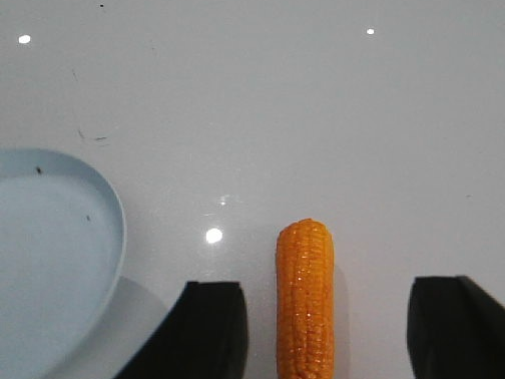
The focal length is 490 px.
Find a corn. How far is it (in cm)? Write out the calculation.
Location: (304, 246)
Opposite edges: (278, 318), (333, 318)
Size in the image = 333 - 278 = 55 px
Physical size: about 3.7 cm
Distance from the camera = focal length * physical size / size in the image = 490 * 3.7 / 55 = 33.0 cm
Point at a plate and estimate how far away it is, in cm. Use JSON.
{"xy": [61, 211], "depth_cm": 42.8}
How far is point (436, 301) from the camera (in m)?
0.11
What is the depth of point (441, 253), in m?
0.40
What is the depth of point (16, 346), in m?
0.36
